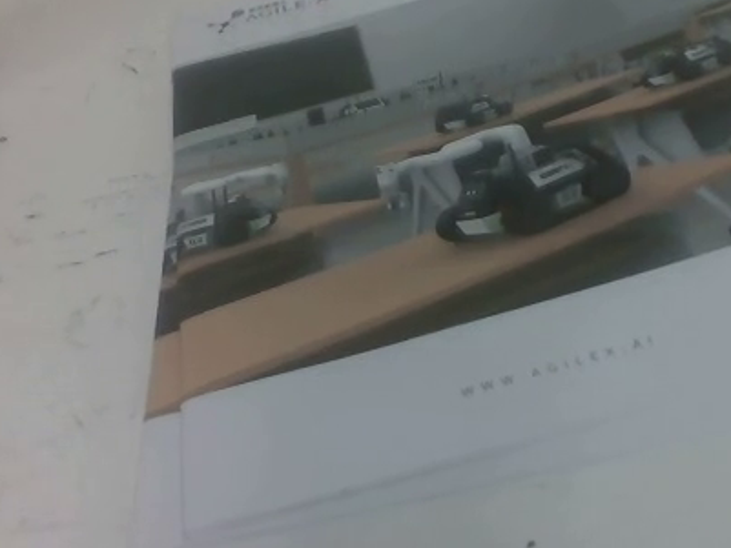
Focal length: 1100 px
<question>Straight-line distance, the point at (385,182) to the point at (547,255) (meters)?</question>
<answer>0.072 m</answer>
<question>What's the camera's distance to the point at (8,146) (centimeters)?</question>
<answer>46.1 cm</answer>
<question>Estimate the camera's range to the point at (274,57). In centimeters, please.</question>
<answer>45.8 cm</answer>
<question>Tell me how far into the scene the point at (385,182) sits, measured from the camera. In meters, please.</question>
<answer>0.372 m</answer>
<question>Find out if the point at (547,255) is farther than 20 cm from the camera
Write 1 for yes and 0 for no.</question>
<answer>1</answer>
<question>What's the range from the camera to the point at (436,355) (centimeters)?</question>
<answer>30.7 cm</answer>
